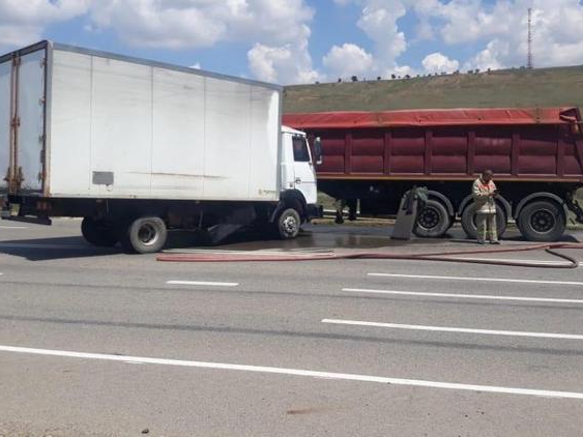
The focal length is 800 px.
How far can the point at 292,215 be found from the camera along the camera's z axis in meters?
17.9

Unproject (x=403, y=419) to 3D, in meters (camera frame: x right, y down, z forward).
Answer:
(0.73, 1.31, 5.21)

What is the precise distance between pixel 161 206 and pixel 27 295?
5277mm

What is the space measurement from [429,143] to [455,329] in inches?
445

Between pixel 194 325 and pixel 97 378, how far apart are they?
210 cm

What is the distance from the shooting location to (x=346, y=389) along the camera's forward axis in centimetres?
587

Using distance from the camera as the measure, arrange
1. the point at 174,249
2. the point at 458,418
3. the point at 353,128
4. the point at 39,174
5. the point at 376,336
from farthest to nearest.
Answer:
the point at 353,128 → the point at 174,249 → the point at 39,174 → the point at 376,336 → the point at 458,418

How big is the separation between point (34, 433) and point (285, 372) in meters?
2.13

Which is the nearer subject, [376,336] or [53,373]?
[53,373]

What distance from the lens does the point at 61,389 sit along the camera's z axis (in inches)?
228

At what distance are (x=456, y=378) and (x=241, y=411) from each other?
1825 mm

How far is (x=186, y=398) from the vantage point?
5.64m

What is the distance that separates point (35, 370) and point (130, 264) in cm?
711

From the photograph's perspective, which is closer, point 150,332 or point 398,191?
point 150,332

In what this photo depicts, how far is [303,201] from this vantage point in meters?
18.2

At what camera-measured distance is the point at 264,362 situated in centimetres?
664

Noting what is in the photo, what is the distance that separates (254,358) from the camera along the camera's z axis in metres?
6.79

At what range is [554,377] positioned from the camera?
6.28 metres

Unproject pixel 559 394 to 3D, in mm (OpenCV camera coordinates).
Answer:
(1944, 1272, 5807)

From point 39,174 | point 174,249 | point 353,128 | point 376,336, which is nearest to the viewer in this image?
point 376,336

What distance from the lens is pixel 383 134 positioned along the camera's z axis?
63.3ft

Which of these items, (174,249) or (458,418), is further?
(174,249)

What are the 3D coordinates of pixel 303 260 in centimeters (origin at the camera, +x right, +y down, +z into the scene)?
(22, 75, 1422)
